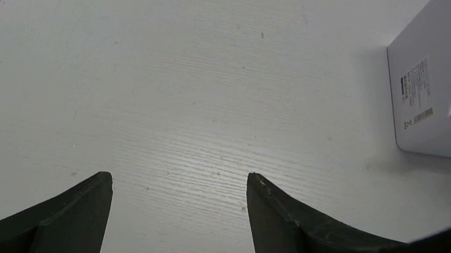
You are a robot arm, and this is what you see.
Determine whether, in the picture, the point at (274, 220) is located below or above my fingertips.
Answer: below
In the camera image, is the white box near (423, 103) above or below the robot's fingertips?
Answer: above
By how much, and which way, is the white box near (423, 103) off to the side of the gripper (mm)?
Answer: right by 232 mm
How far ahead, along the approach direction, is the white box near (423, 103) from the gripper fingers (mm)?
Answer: ~143 mm
